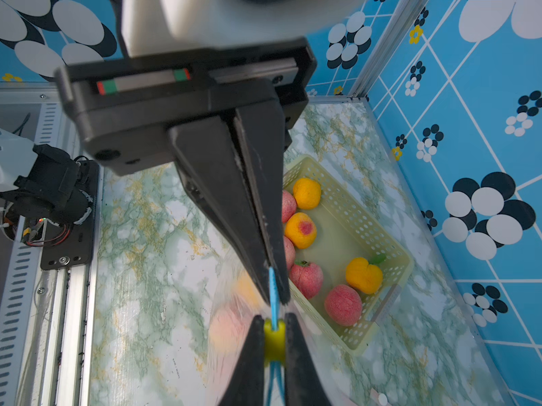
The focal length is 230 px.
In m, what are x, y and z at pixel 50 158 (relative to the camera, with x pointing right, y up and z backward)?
(-0.321, 0.061, -0.322)

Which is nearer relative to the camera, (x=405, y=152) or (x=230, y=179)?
(x=230, y=179)

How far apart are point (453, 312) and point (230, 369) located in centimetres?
53.3

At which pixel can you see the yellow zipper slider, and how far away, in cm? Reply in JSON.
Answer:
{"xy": [275, 339], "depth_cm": 8.5}

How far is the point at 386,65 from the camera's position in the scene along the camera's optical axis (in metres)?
0.66

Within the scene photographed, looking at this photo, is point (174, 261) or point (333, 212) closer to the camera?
point (174, 261)

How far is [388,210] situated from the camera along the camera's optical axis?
590 millimetres

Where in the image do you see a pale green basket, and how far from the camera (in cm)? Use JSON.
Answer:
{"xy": [367, 225], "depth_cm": 46.5}

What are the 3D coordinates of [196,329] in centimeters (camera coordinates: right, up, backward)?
(-12.7, -20.2, -39.0)

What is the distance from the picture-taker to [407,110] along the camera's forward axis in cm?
61.3

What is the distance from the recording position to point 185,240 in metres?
0.44

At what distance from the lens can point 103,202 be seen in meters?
0.43

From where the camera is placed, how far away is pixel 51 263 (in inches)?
14.64

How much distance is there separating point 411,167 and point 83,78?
706 mm

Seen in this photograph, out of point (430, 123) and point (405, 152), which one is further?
point (405, 152)

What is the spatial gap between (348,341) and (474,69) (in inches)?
21.66

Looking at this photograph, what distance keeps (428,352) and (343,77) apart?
27.16 inches

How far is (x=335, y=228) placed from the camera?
1.731 ft

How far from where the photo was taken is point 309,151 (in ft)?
1.98
